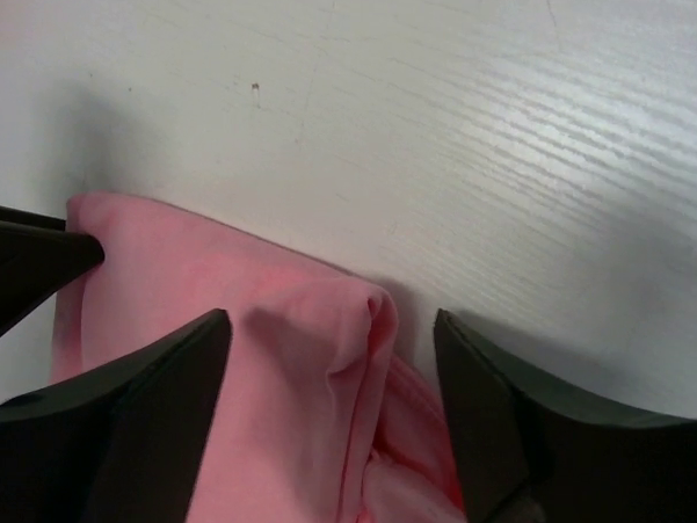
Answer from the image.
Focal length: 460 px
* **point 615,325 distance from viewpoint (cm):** 13.1
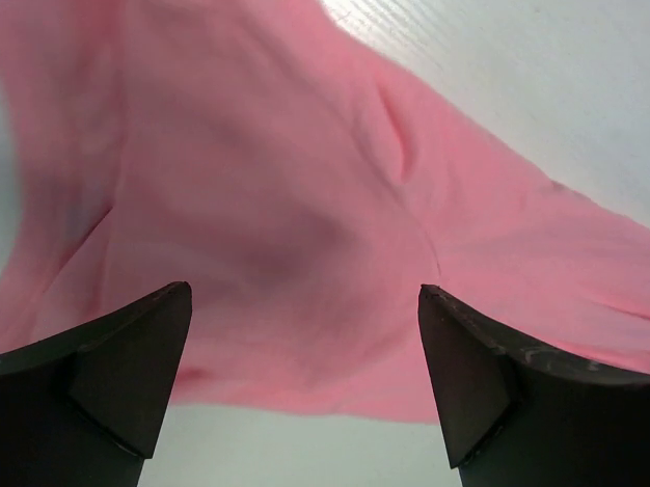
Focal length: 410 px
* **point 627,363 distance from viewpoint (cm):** 36.5
